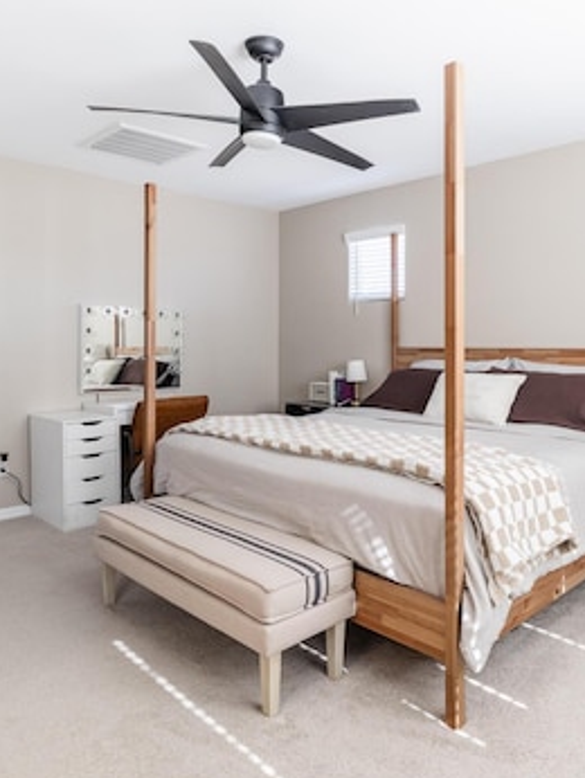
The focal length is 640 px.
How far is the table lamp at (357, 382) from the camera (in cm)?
514.3
